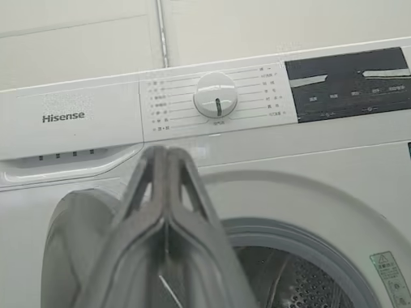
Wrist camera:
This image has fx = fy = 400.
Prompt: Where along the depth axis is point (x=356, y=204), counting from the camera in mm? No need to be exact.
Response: approx. 475 millimeters

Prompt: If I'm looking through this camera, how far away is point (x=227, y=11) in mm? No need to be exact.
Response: approx. 871 millimeters

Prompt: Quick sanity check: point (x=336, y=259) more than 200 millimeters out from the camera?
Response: yes

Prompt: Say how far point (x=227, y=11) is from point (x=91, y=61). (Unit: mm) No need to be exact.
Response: approx. 331 millimeters

